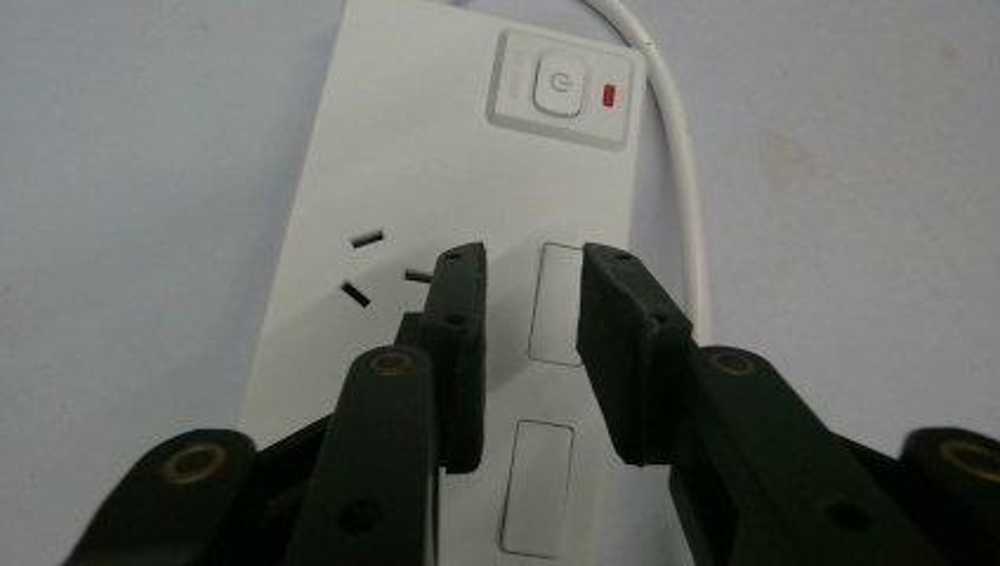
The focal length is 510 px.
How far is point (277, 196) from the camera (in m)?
0.150
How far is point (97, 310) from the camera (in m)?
0.138
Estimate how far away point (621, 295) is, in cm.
8.3
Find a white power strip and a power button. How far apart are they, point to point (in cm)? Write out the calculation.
White power strip: pixel (472, 142), depth: about 13.4 cm
Power button: pixel (560, 79), depth: about 13.9 cm
Difference in the image plane: about 3.0 cm
Depth difference = 13.9 - 13.4 = 0.5 cm
Distance = sqrt(difference in the image plane^2 + depth difference^2) = sqrt(3.0^2 + 0.5^2) = 3.0 cm
